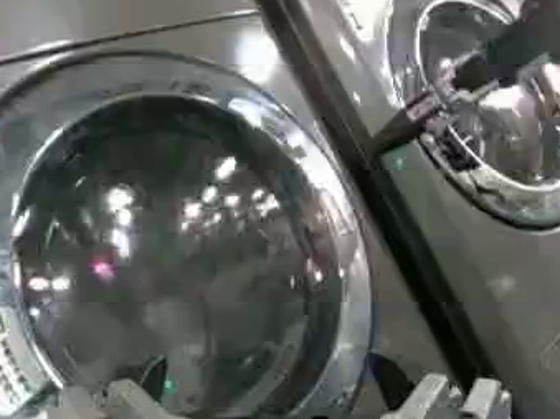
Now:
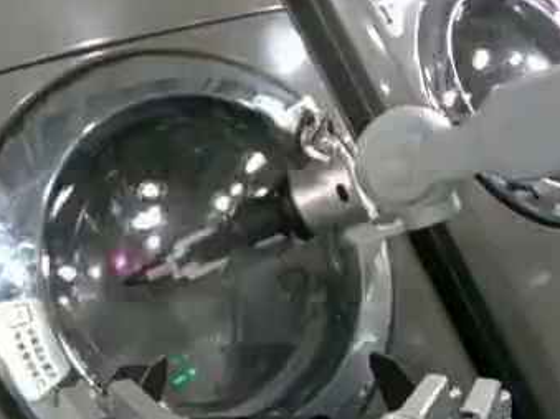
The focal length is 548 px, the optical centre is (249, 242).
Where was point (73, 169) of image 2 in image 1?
[44, 172]
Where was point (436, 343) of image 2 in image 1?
[413, 345]
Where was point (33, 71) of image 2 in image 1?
[1, 71]
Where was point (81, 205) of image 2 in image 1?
[52, 212]
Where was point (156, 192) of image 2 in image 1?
[128, 198]
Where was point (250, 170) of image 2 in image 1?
[224, 176]
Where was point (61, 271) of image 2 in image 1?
[32, 280]
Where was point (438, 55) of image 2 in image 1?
[407, 61]
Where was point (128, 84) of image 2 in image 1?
[100, 86]
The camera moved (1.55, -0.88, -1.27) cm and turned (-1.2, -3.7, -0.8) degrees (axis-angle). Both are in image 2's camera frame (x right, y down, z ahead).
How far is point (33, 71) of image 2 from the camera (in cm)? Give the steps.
Match in image 1: (1, 71)
Lens distortion: small
With the camera's turn undone = (1, 71) rotated by (1.2, 3.7, 0.8) degrees = (43, 60)
Parallax in y = 60 - 71 = -11 px
Pixels from centre = 60 - 242 = -182 px
Depth = (focal length · move down - pixels from centre · move ahead) / parallax = (548 · (-0.88) - (-182) · (-1.27)) / (-11) = (-482.24 - 231.14) / (-11) = -713.38 / (-11) = 64.9 cm
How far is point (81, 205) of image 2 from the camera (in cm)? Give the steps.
Match in image 1: (52, 212)
Lens distortion: small
With the camera's turn undone = (52, 212) rotated by (1.2, 3.7, 0.8) degrees = (91, 199)
Parallax in x = 91 - 81 = 10 px
Pixels from centre = 91 - 249 = -158 px
Depth = (focal length · move right - pixels from centre · move ahead) / parallax = (548 · 1.55 - (-158) · (-1.27)) / 10 = (849.4 - 200.66) / 10 = 648.74 / 10 = 64.9 cm
